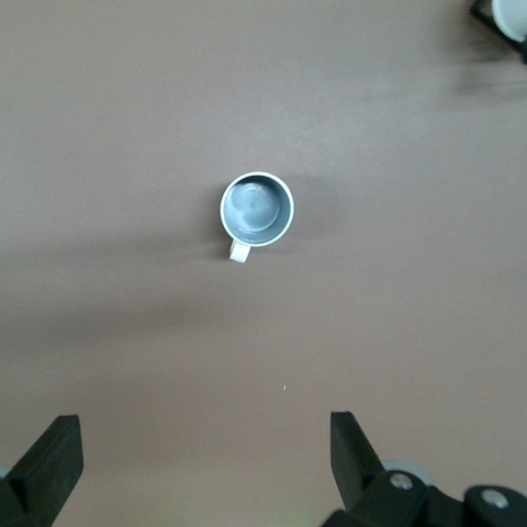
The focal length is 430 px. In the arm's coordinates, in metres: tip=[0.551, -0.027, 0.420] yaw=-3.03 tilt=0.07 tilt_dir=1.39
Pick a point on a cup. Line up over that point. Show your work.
Cup: pixel (258, 202)
Going straight down, the gripper lands at: (230, 254)
Offset right in the image ≈ 0.039 m
Offset up in the image ≈ 0.066 m
Image right, in the arm's axes = (cos(yaw), sin(yaw)) = (cos(-3.03), sin(-3.03)) = (-0.994, -0.111)
Image up, in the arm's axes = (-sin(yaw), cos(yaw)) = (0.111, -0.994)
Move = offset right × image right + offset up × image up = 0.039 × (-0.994, -0.111) + 0.066 × (0.111, -0.994) = (-0.031, -0.070) m
Goal = tip + move = (0.551, -0.027) + (-0.031, -0.070) = (0.520, -0.097) m
Length of the move = √((-0.031)² + (-0.070)²) = 0.077 m
Lined up to begin with (within 0.02 m)? 0.077 ≥ 0.02, so no
